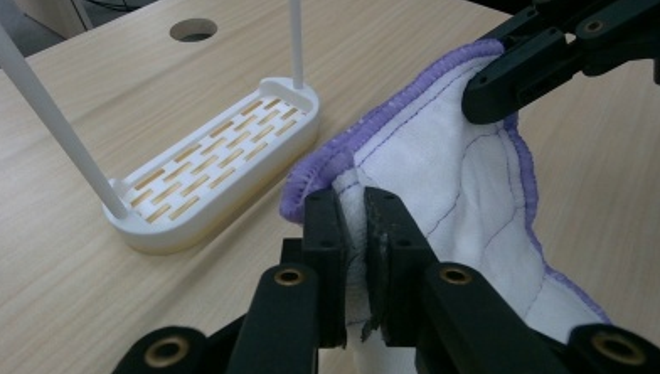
Q1. Identify the one closer to the camera: pixel (216,197) or pixel (256,56).
A1. It looks like pixel (216,197) is nearer.

Q2. Say the depth of pixel (462,253). Answer in cm.
A2. It's about 11.0 cm away.

Q3. Camera-to-pixel (212,317) range, in cm?
A3. I'd estimate 19.2 cm.

Q4. From where this photo was taken, how far away is pixel (159,240), in cm?
A4. 20.1 cm, roughly.

Q5. Which one is more distant from the lens: pixel (295,155) or pixel (617,118)?
A5. It would be pixel (617,118).

Q6. distance pixel (216,197) and pixel (462,253)
Answer in cm.
A6. roughly 15.1 cm

